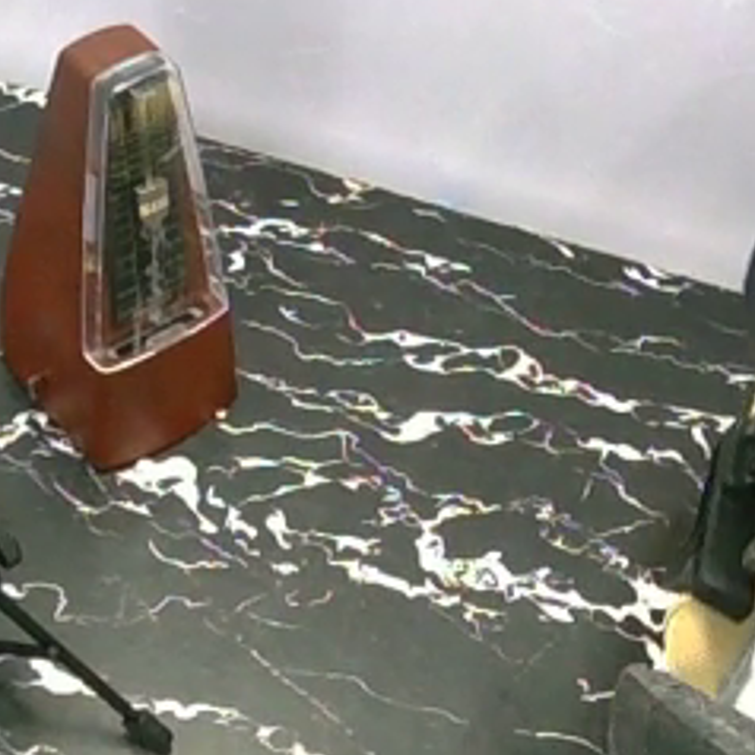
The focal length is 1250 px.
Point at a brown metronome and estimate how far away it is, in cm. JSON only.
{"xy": [118, 341], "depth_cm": 59.4}
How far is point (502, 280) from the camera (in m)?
0.74
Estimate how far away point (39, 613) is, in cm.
58.5
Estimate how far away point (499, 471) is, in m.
0.66
